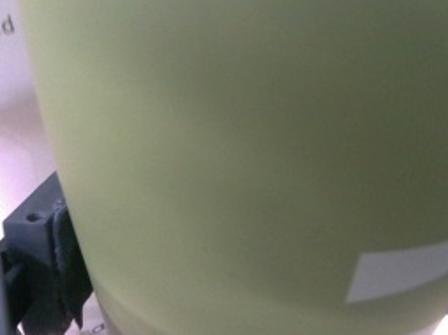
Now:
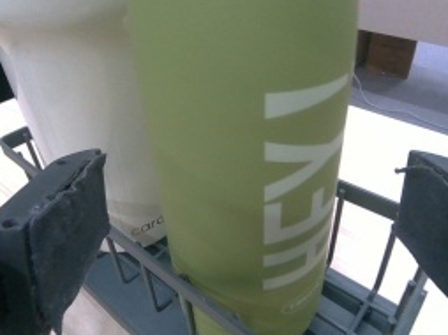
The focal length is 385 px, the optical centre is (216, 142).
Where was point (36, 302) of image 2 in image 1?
on the gripper
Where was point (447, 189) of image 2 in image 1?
on the gripper
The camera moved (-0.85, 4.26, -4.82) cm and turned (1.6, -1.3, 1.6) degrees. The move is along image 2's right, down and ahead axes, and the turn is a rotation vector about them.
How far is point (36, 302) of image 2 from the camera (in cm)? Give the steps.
Same point in image 1: it moves with the camera, so can't triangulate
Estimated depth ≈ 6.7 cm
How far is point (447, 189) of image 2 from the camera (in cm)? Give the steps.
Same point in image 1: it moves with the camera, so can't triangulate
Estimated depth ≈ 8.0 cm
